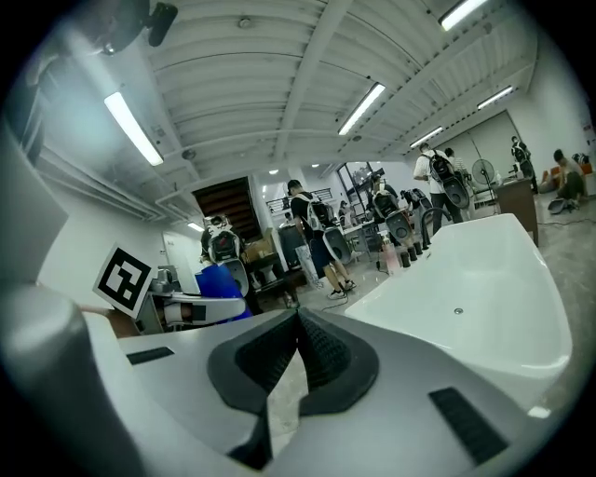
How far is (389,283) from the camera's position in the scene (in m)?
0.617

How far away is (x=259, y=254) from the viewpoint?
234.4 centimetres

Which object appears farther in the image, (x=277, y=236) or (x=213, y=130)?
(x=277, y=236)

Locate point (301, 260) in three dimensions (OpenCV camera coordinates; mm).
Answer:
(53, 406, 2608)

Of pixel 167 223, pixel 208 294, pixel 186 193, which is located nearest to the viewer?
pixel 208 294

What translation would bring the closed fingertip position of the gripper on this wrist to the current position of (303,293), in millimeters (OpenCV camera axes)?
(88, 898, 2222)

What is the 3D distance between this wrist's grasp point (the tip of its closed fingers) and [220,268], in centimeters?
14.4

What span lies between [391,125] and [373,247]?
3.048 meters

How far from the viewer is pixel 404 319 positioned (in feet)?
1.224

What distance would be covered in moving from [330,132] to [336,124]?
0.893 feet

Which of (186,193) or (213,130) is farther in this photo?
(186,193)

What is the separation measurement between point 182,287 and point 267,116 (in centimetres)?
414.8

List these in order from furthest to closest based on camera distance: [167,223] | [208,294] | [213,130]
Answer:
1. [167,223]
2. [213,130]
3. [208,294]

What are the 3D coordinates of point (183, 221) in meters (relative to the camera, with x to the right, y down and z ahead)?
(-3.281, -0.502, 3.376)

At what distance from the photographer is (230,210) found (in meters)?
3.236

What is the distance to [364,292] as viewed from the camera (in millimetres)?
1652

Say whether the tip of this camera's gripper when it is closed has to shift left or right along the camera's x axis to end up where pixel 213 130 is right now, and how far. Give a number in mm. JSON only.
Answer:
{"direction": "left", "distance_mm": 1222}

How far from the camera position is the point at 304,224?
1.752 meters

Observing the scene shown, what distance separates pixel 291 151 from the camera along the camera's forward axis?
281.7 cm

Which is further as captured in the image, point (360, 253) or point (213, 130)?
point (360, 253)

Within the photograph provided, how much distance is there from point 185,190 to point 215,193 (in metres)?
0.698

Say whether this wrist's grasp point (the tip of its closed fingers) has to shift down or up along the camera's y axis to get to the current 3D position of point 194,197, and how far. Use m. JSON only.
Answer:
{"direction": "up", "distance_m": 0.956}

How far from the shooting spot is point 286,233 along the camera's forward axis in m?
2.973

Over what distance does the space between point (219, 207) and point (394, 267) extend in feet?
11.410

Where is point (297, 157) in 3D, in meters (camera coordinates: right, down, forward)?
(-0.020, -1.832, 2.934)

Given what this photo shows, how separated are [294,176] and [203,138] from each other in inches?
73.79

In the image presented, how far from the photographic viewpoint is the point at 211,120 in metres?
1.384
